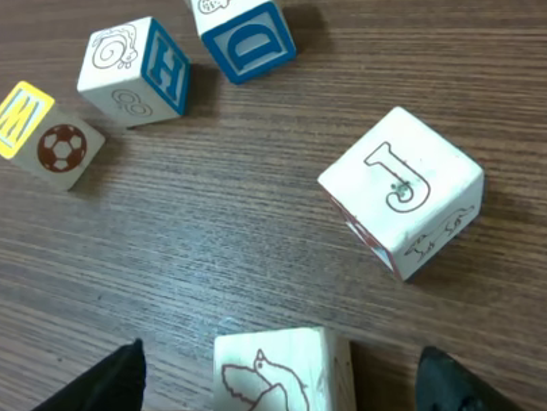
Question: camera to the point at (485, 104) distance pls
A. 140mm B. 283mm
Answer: A.

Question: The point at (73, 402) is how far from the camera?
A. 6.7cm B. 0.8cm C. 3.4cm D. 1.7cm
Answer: A.

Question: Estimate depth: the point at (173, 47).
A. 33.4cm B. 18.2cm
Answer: B.

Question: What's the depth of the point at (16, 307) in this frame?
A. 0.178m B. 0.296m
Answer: A.

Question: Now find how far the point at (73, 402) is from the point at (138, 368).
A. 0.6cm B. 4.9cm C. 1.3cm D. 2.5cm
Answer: D.

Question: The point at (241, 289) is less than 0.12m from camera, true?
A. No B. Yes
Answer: A.

